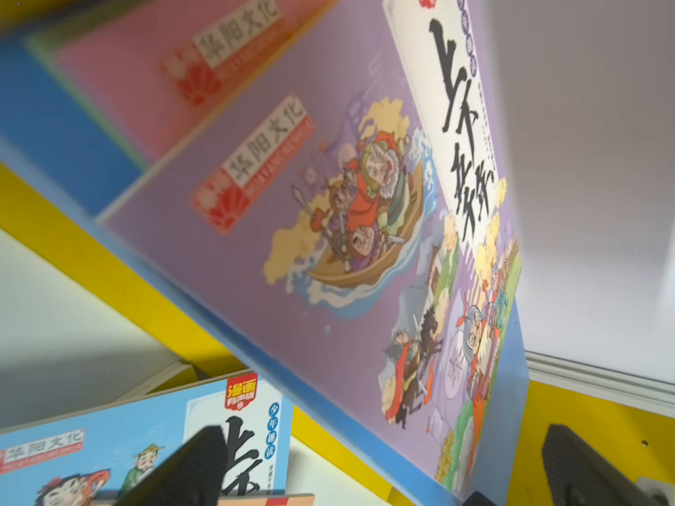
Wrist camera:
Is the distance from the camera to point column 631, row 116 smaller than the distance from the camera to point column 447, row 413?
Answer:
no
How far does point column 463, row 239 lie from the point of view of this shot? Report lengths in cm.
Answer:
17.1 centimetres
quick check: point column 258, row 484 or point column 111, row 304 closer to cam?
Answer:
point column 111, row 304
